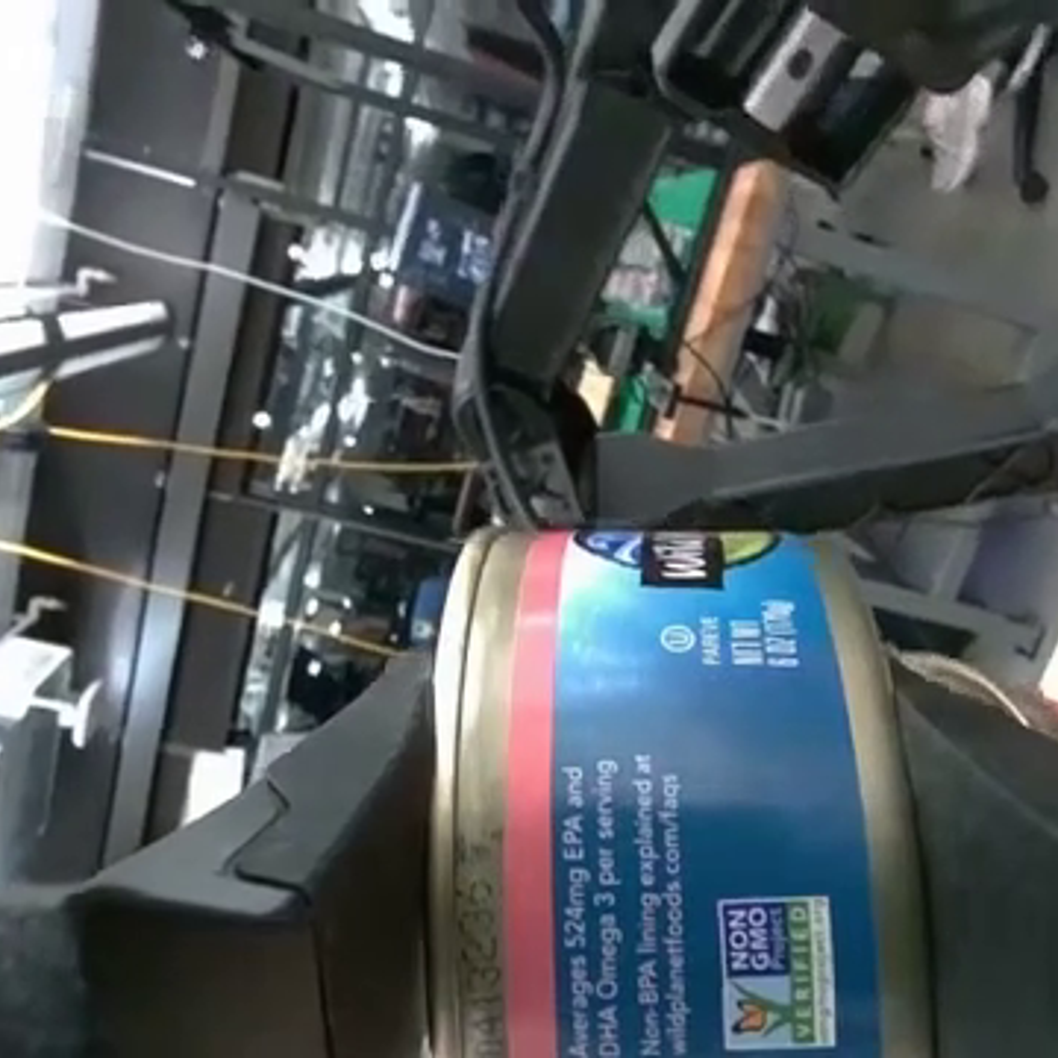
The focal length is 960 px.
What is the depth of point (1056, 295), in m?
2.054
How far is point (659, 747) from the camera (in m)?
0.088
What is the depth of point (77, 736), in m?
4.056
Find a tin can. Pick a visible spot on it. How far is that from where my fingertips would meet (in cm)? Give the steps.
Where the fingertips would meet: at (647, 705), depth ≈ 11.0 cm
Tin can: at (677, 897), depth ≈ 8.4 cm
Ahead = object depth - fingertip depth = 8.4 - 11.0 = -2.6 cm
Right of the fingertips ≈ 0.0 cm
Down from the fingertips ≈ 1.3 cm
Distance = √(ahead² + right² + down²) = √((-2.6)² + 0.0² + 1.3²) = 2.9 cm
